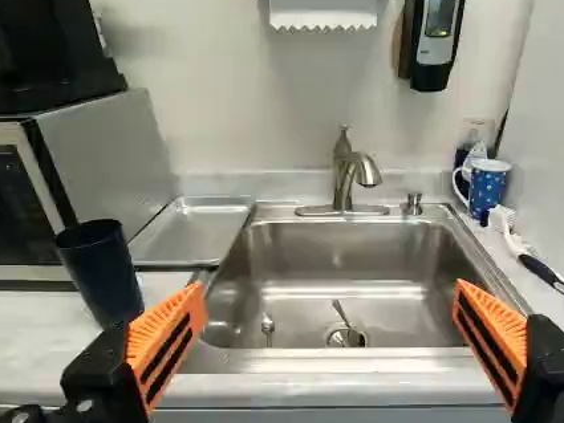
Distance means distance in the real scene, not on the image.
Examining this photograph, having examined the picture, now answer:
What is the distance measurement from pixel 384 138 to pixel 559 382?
33.46 inches

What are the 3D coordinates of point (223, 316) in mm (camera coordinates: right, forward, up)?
(-120, 684, -221)

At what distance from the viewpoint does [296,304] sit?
855 millimetres

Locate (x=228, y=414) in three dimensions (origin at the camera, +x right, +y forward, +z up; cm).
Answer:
(-7.5, 46.4, -29.4)

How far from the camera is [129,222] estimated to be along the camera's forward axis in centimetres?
76.6

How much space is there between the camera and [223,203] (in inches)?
37.57

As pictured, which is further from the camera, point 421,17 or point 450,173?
point 450,173

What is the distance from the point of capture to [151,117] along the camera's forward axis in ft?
2.80

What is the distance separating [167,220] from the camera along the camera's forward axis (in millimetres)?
888

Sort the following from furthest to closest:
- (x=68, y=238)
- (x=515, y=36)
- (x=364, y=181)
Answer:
(x=515, y=36) → (x=364, y=181) → (x=68, y=238)

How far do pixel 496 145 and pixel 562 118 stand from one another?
251mm

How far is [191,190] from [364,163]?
1.845 feet

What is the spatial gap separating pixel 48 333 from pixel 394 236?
0.74 m

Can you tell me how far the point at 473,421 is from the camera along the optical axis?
1.372ft

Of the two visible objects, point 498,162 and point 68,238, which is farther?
point 498,162

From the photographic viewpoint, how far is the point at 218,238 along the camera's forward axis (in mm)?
799

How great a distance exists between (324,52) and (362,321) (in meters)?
0.69

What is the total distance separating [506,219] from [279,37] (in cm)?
71.1

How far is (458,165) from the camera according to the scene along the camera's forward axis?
0.81 m

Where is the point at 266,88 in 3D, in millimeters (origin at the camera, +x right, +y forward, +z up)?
(-39, 863, 327)

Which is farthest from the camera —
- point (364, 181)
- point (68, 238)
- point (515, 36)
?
point (515, 36)

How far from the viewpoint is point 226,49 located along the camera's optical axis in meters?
0.83

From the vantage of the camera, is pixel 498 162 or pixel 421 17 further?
pixel 498 162
